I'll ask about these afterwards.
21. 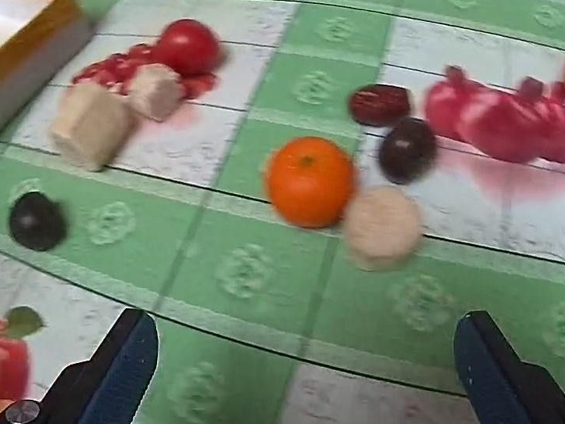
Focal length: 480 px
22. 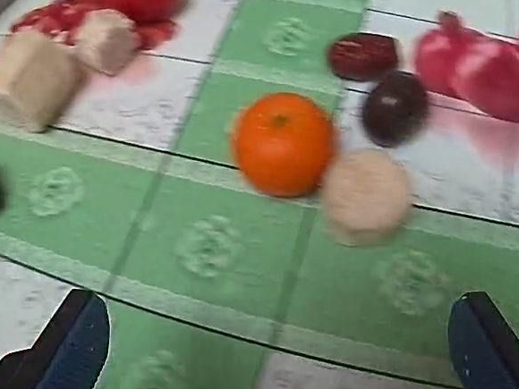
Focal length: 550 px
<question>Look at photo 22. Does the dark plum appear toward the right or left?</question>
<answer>Right</answer>
